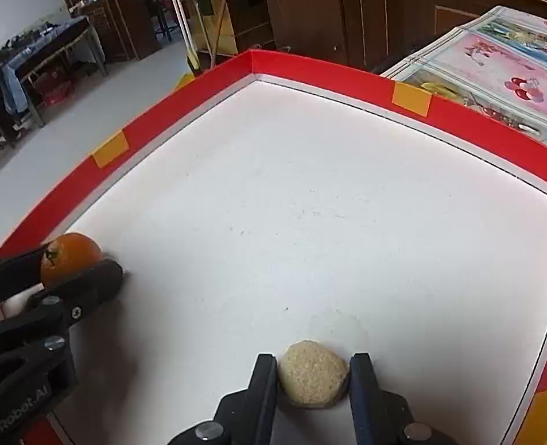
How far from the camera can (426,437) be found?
0.065 metres

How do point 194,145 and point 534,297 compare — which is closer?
point 534,297

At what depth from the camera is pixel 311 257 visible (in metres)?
0.156

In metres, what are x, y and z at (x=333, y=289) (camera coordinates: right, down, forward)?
(0.025, 0.028, 0.144)

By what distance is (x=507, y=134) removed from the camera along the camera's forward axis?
0.165m

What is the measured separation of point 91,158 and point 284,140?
12.3 cm

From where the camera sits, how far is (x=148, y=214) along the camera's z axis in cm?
19.4

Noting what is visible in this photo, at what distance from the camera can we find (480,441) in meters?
0.094

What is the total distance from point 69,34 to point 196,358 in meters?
3.721

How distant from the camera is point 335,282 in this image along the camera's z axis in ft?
0.480

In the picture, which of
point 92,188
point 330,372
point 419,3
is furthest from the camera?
point 419,3

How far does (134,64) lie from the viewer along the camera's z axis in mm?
3098

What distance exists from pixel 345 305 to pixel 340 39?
1.461m

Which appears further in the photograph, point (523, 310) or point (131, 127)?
point (131, 127)

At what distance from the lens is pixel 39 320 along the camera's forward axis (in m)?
0.099

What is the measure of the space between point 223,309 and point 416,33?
57.79 inches

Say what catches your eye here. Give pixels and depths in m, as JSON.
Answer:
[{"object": "tan rough-skinned round fruit", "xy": [311, 372], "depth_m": 0.108}]

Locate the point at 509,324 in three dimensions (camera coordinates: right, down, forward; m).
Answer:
(0.099, 0.040, 0.120)
